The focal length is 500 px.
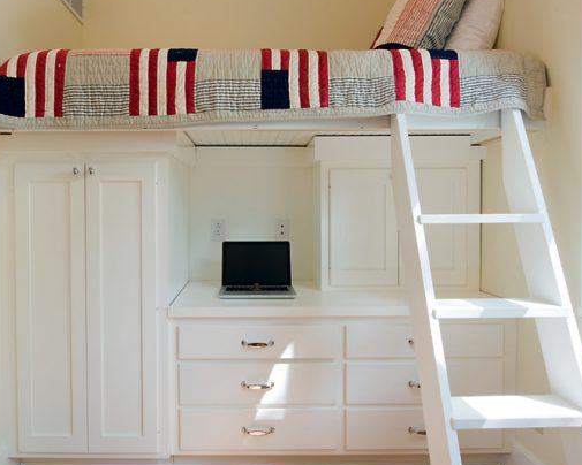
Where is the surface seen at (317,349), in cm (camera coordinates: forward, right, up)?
(193, 10, -45)

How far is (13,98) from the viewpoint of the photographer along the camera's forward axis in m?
1.62

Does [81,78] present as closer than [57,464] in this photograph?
Yes

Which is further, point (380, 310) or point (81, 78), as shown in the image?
point (380, 310)

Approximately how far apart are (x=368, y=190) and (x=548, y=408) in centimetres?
116

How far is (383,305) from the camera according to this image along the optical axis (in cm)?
196

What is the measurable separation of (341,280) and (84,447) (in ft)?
4.05

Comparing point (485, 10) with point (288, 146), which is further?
point (288, 146)

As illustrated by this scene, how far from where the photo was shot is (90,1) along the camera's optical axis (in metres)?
2.63

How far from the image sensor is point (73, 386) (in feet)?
6.16

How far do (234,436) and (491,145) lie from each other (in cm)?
157

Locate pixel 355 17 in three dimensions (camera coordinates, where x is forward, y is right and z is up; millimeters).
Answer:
(2704, 349, 1173)

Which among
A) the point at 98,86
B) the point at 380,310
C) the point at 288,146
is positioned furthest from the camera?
the point at 288,146

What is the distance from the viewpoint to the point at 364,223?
2.26 meters

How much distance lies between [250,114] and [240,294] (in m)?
0.80

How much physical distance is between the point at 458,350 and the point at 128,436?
4.28 feet

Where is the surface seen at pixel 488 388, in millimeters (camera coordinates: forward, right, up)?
(1980, 760, -603)

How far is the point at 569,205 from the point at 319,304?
3.03 ft

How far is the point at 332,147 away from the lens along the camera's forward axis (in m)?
2.20

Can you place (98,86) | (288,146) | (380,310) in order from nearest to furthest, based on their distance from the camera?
(98,86)
(380,310)
(288,146)

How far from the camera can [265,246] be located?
239cm

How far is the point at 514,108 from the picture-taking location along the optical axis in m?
1.67

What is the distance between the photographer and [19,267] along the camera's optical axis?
184cm
